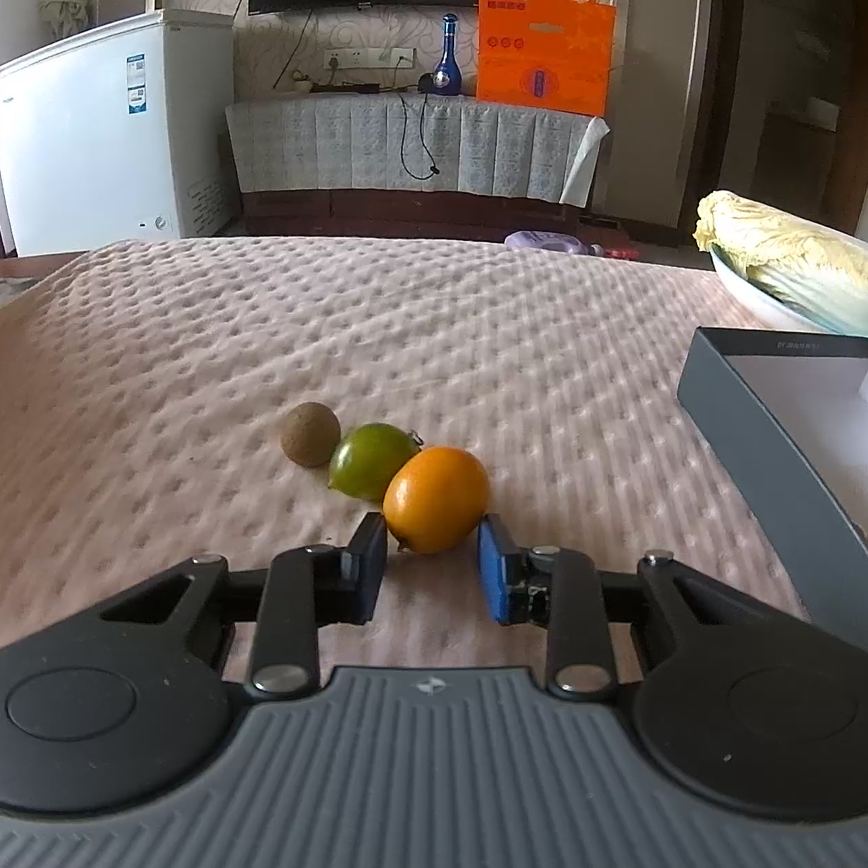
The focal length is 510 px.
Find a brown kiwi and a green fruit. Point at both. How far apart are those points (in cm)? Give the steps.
Brown kiwi: pixel (311, 434), depth ≈ 19.5 cm
Green fruit: pixel (371, 460), depth ≈ 17.9 cm
Difference in the image plane ≈ 2.7 cm
Depth difference = 19.5 - 17.9 = 1.6 cm
Total distance = sqrt(difference in the image plane^2 + depth difference^2) = sqrt(2.7^2 + 1.6^2) = 3.1 cm
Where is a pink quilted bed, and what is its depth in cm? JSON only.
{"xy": [229, 361], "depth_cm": 25.9}
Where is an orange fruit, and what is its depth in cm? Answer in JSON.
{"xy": [436, 499], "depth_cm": 16.1}
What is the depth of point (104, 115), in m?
1.18
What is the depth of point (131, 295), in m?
0.33
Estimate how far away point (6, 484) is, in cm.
17.2
